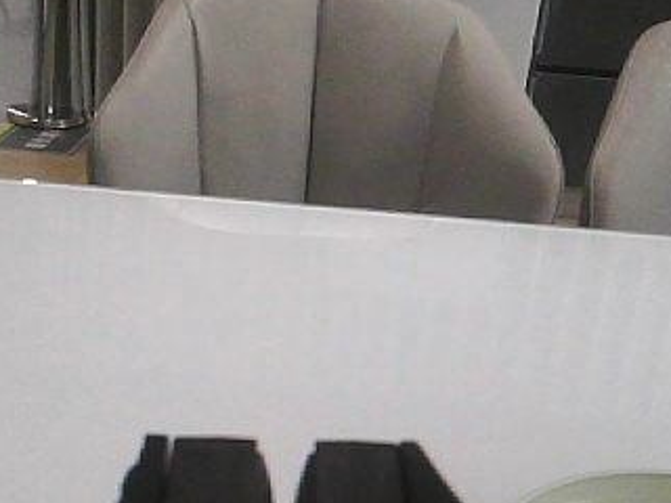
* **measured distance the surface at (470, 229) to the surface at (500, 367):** 26.6 cm
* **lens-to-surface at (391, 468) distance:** 10.4 cm
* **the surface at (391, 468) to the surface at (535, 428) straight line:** 46.7 cm
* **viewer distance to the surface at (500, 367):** 62.0 cm
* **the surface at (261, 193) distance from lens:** 114.9 cm
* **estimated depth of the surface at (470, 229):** 87.0 cm
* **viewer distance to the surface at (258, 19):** 114.0 cm
